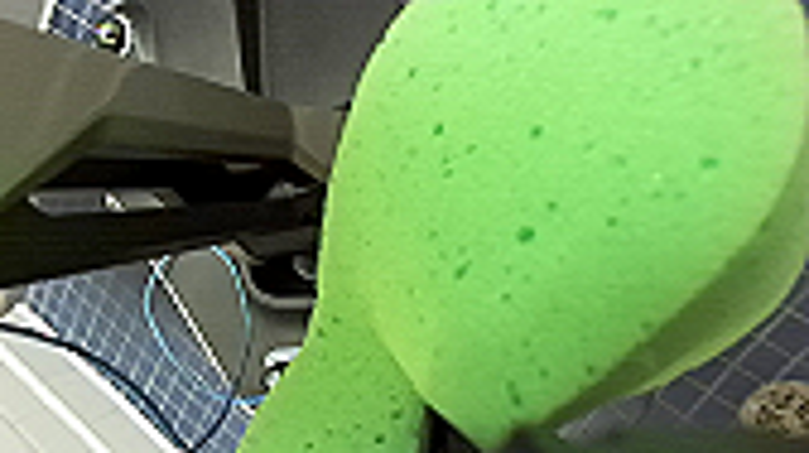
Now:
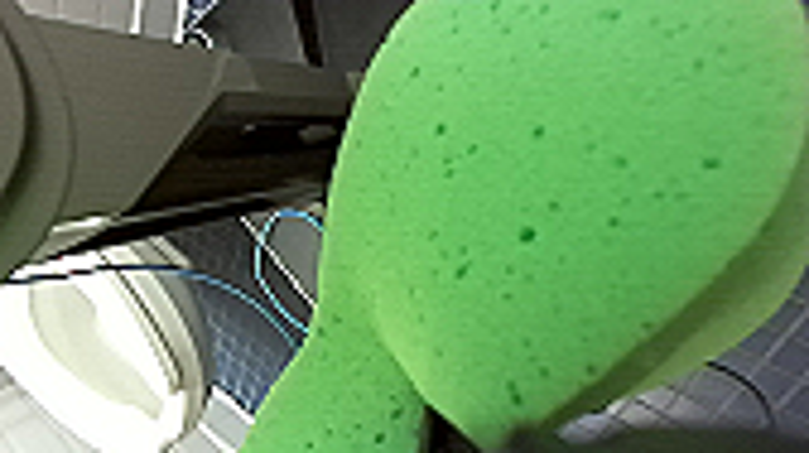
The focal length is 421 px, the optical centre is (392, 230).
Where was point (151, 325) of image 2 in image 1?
out of view
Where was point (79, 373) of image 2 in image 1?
out of view
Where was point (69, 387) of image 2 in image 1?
out of view
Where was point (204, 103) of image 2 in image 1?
[62, 131]
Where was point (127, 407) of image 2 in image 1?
out of view
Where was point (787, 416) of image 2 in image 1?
out of view
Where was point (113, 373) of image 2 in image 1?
out of view
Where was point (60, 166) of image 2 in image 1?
out of view
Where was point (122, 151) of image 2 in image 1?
out of view
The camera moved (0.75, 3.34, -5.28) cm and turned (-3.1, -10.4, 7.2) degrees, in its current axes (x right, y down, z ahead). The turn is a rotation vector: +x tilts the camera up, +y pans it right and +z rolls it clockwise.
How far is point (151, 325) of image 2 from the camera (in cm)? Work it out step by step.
Match in image 1: out of view, so can't triangulate
Depth ~ 61.4 cm
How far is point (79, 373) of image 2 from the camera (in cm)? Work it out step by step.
Match in image 1: out of view, so can't triangulate
Depth ~ 79.3 cm
